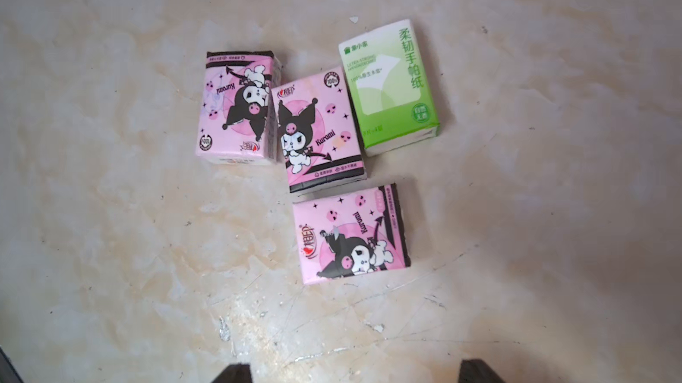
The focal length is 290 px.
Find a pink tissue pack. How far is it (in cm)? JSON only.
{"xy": [238, 127], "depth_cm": 21.1}
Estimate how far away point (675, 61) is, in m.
0.207
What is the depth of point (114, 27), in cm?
26.1
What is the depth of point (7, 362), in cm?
24.3
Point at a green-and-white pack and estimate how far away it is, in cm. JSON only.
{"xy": [381, 55], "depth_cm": 20.2}
